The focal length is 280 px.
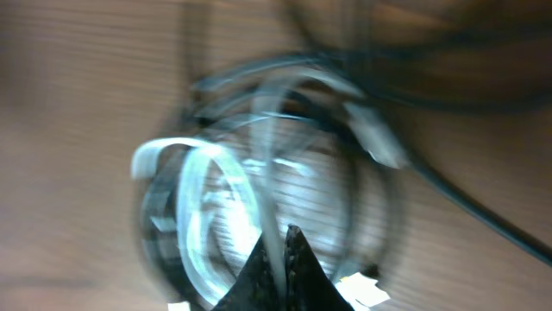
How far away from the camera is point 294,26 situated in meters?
0.13

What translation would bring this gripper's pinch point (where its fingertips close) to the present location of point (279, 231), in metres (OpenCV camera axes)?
(0.003, 0.005, 0.050)

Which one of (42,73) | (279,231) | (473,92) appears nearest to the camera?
(473,92)

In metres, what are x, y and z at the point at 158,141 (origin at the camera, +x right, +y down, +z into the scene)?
(-0.065, -0.007, 0.156)

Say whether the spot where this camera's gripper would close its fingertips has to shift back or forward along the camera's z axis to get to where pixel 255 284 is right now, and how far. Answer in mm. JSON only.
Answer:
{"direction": "back", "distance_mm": 30}

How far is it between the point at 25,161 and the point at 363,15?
22.2 centimetres

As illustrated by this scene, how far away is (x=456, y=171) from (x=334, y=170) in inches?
2.10

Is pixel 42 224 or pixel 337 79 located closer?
pixel 337 79

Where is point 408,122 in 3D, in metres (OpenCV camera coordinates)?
(0.060, -0.014, 0.125)

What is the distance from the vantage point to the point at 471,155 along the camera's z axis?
121 millimetres

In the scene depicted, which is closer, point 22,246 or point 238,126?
point 238,126

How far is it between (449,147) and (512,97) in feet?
0.10

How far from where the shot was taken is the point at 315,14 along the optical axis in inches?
5.03

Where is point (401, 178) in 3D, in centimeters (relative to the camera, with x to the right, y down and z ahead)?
(5.9, 1.1, 12.9)

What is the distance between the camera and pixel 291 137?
13.8cm

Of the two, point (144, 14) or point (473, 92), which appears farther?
point (144, 14)

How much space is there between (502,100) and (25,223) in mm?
285

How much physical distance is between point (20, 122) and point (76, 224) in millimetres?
75

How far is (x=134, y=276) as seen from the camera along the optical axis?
0.573 ft

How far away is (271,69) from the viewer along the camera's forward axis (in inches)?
5.35

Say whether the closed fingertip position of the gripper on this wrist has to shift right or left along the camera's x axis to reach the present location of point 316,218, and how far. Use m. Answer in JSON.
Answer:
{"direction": "right", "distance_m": 0.022}

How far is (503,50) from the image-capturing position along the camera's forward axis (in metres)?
0.11

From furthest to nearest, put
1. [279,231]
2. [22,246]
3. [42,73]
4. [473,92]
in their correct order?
[22,246], [42,73], [279,231], [473,92]

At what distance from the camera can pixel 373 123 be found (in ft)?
0.42

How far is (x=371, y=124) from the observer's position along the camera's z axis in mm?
129

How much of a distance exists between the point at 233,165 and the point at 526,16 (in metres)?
0.14

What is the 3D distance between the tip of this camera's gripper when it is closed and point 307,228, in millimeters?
51
